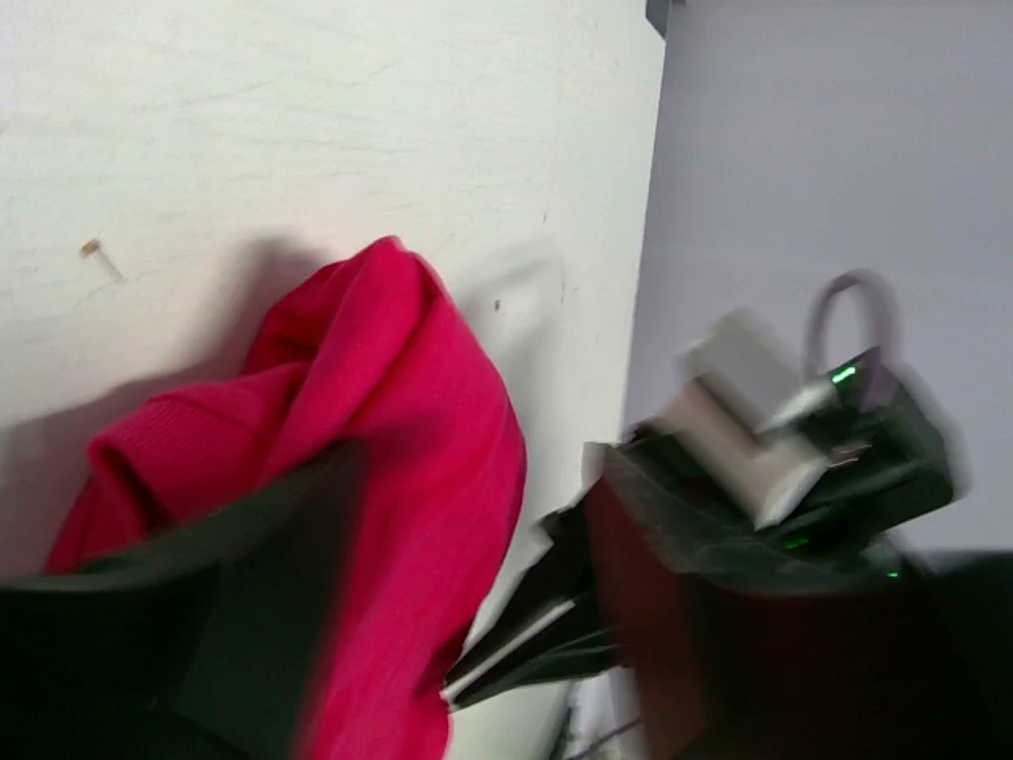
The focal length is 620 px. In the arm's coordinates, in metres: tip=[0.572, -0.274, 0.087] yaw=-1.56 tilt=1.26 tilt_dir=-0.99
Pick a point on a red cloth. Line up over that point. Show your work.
Red cloth: at (368, 357)
Where the gripper would land: (393, 441)
Gap right in the image ≈ -0.012 m
Gap up in the image ≈ 0.026 m
Image right, in the arm's axes = (cos(yaw), sin(yaw)) = (cos(-1.56), sin(-1.56)) = (0.011, -1.000)
Image up, in the arm's axes = (-sin(yaw), cos(yaw)) = (1.000, 0.011)
Move = gap right · image right + gap up · image up = -0.012 · (0.011, -1.000) + 0.026 · (1.000, 0.011) = (0.026, 0.012) m
Target = tip + move = (0.572, -0.274) + (0.026, 0.012) = (0.598, -0.262) m
Length of the move = √(0.026² + 0.012²) = 0.029 m
Lined up already (within 0.02 m)? 0.029 ≥ 0.02, so no
